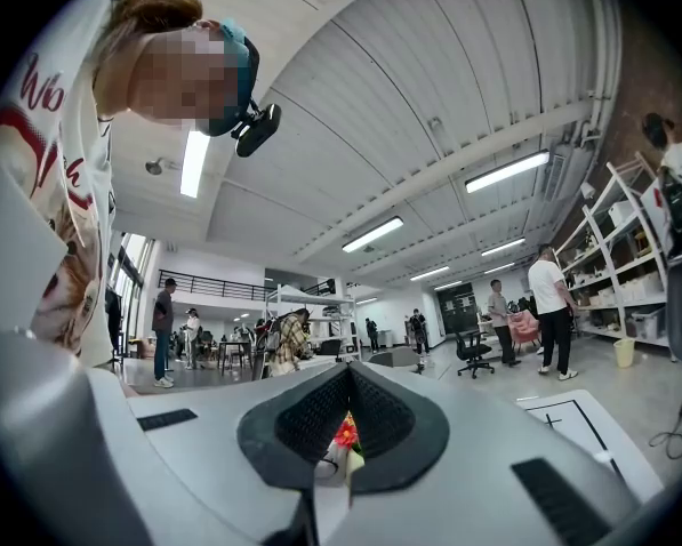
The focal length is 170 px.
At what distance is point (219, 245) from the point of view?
299.9cm

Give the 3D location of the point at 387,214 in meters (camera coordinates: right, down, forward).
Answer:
(0.823, -1.049, 2.907)

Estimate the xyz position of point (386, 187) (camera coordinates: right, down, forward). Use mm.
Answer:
(655, -1246, 2320)

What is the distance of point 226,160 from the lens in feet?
4.759

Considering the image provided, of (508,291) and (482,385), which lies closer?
(482,385)

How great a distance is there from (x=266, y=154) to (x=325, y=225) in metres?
1.612

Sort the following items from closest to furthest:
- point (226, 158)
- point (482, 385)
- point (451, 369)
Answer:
point (226, 158)
point (482, 385)
point (451, 369)

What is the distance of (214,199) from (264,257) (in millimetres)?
2041

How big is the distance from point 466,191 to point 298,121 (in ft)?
8.783

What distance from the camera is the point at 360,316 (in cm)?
520.5

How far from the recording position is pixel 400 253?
431.6 cm

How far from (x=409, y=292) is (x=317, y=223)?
3273 millimetres

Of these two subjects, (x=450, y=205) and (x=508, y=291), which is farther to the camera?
(x=508, y=291)

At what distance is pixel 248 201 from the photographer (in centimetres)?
230.9

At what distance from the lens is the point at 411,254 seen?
4152 millimetres

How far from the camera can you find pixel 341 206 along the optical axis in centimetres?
265.3

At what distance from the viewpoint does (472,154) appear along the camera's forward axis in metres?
1.515

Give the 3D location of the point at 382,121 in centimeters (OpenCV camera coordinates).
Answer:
(40.1, -155.6, 141.2)

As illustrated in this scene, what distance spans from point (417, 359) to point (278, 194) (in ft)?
9.971

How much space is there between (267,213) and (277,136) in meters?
1.312

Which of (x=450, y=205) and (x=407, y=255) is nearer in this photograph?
(x=450, y=205)

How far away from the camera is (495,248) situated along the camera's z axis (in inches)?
139.63

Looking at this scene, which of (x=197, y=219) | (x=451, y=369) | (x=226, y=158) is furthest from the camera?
(x=451, y=369)
